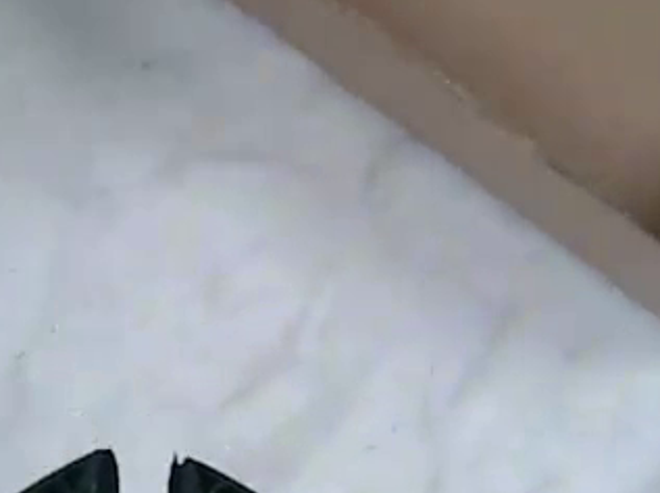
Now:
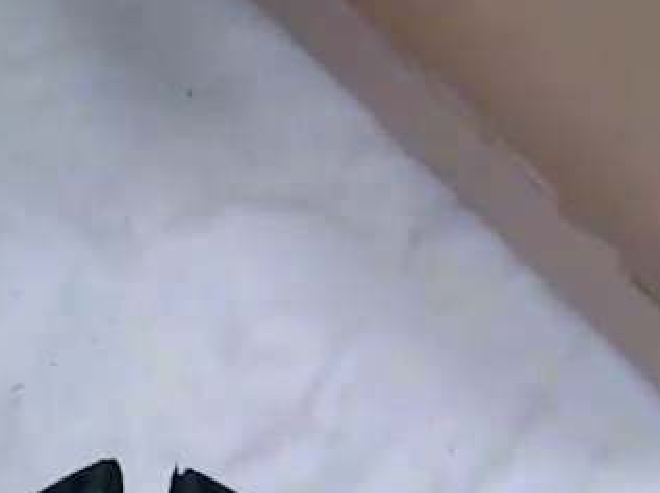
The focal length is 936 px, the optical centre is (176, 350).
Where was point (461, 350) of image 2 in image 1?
[427, 273]
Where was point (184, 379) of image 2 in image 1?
[174, 331]
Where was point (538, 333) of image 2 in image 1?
[497, 249]
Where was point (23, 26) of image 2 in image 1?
out of view
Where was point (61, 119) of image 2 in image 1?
[31, 103]
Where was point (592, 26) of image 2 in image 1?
out of view
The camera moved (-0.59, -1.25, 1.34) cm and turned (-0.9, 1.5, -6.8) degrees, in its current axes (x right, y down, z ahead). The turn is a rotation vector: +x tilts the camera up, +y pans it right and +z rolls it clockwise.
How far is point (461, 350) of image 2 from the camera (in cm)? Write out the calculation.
In image 1: (427, 273)
Lens distortion: small
With the camera's turn undone = (427, 273) rotated by (0.9, -1.5, 6.8) degrees = (409, 287)
Shift in y = 287 − 350 = -63 px
Pixels from centre = 287 − 350 = -63 px
Depth = (focal length × move down − pixels from centre × move ahead) / shift = (936 × (-1.25) − (-63) × 1.34) / (-63) = (-1170 − (-84.42)) / (-63) = -1085.58 / (-63) = 17.2 cm
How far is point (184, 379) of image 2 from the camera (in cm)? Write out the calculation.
In image 1: (174, 331)
Lens distortion: small
With the camera's turn undone = (174, 331) rotated by (0.9, -1.5, 6.8) degrees = (153, 315)
Shift in y = 315 − 379 = -64 px
Pixels from centre = 315 − 350 = -35 px
Depth = (focal length × move down − pixels from centre × move ahead) / shift = (936 × (-1.25) − (-35) × 1.34) / (-64) = (-1170 − (-46.9)) / (-64) = -1123.1 / (-64) = 17.5 cm
